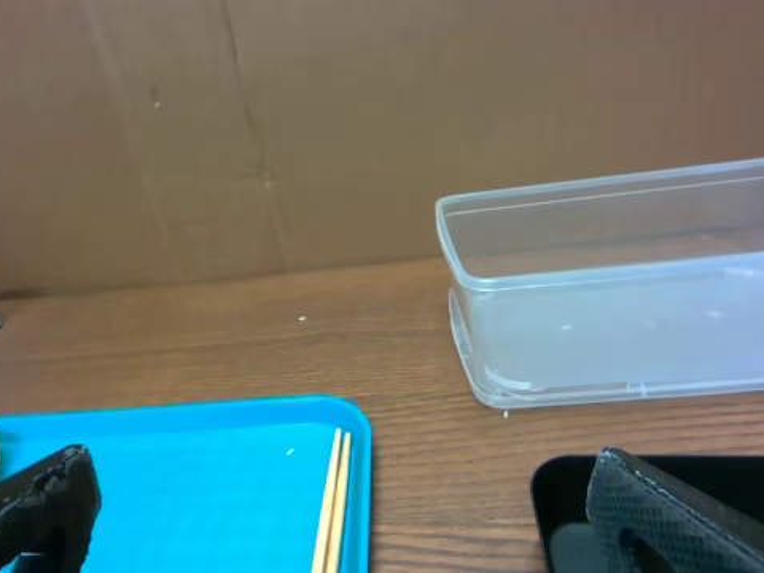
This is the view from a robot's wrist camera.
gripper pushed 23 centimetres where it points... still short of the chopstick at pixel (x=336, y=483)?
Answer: nope
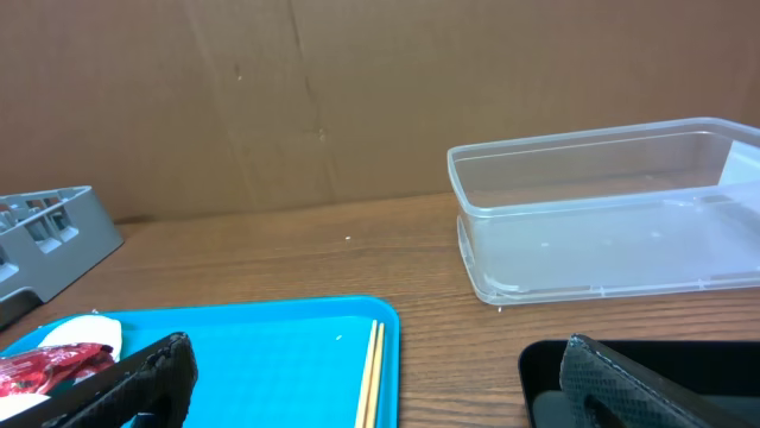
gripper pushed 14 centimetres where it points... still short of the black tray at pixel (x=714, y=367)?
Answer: nope
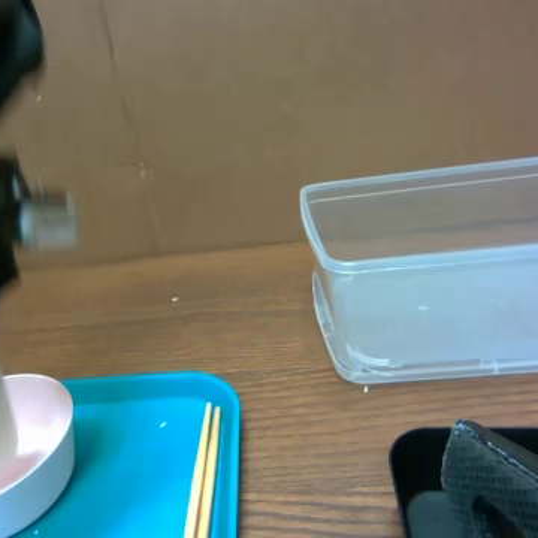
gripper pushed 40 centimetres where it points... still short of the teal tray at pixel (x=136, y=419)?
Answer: nope
